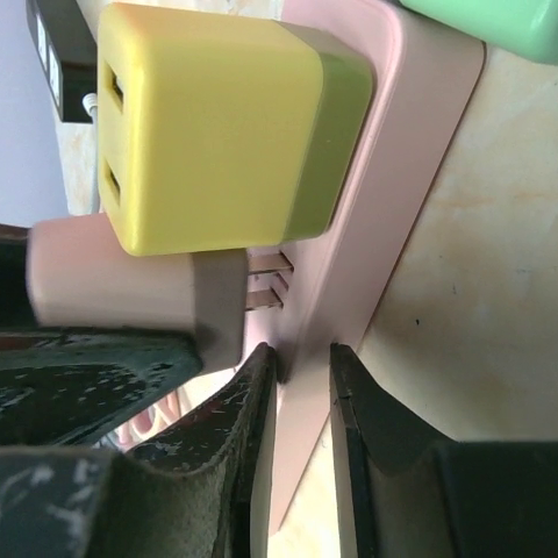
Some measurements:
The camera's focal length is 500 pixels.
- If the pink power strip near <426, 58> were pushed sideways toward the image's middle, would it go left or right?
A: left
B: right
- A
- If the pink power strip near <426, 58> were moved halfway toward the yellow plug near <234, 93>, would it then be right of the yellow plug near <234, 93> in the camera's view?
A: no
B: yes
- B
